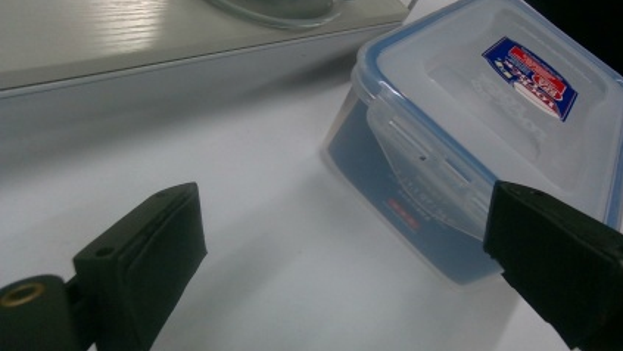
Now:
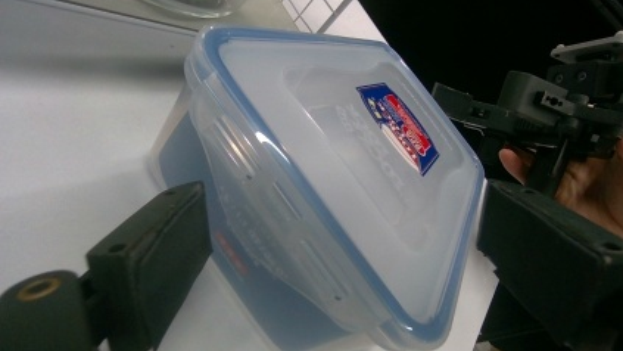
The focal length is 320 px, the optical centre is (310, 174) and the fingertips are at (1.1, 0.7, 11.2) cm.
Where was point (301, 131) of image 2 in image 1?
[452, 114]
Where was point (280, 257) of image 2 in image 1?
[452, 211]
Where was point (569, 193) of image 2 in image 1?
out of view
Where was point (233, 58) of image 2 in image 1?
[387, 66]
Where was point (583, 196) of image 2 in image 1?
out of view
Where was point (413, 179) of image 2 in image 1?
[555, 127]
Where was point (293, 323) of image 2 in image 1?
[463, 259]
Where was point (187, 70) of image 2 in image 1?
[356, 86]
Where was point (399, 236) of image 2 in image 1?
[552, 182]
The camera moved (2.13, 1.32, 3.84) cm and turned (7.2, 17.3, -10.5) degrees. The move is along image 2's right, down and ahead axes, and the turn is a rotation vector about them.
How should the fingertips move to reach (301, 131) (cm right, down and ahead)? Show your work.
Match in image 1: (452, 114)
Lens distortion: small
With the camera's turn undone = (452, 114) rotated by (-7.2, -17.3, 10.5) degrees = (351, 174)
Parallax in x = 351 - 301 = 50 px
Pixels from centre = 351 - 310 = 41 px
Depth = (focal length * move right - pixels from centre * move ahead) / parallax = (320 * 2.13 - 41 * 3.84) / 50 = (681.6 - 157.44) / 50 = 524.16 / 50 = 10.5 cm
Right of the camera = (x - centre x) * depth / focal length = (301 - 310) * 10.5 / 320 = -0.3 cm
Down from the camera = (y - centre y) * depth / focal length = (131 - 174) * 10.5 / 320 = -1.4 cm
Offset = (right, down, depth) - fingertips = (-0.3, -1.4, 10.5) - (1.1, 0.7, 11.2) = (-1.4, -2.1, -0.7) cm
Between the fingers? no
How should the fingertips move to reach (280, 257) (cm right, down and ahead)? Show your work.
Match in image 1: (452, 211)
Lens distortion: small
With the camera's turn undone = (452, 211) rotated by (-7.2, -17.3, 10.5) degrees = (338, 264)
Parallax in x = 338 - 280 = 58 px
Pixels from centre = 338 - 310 = 28 px
Depth = (focal length * move right - pixels from centre * move ahead) / parallax = (320 * 2.13 - 28 * 3.84) / 58 = (681.6 - 107.52) / 58 = 574.08 / 58 = 9.9 cm
Right of the camera = (x - centre x) * depth / focal length = (280 - 310) * 9.9 / 320 = -0.9 cm
Down from the camera = (y - centre y) * depth / focal length = (257 - 174) * 9.9 / 320 = 2.6 cm
Offset = (right, down, depth) - fingertips = (-0.9, 2.6, 9.9) - (1.1, 0.7, 11.2) = (-2.0, 1.9, -1.3) cm
Between the fingers? maybe
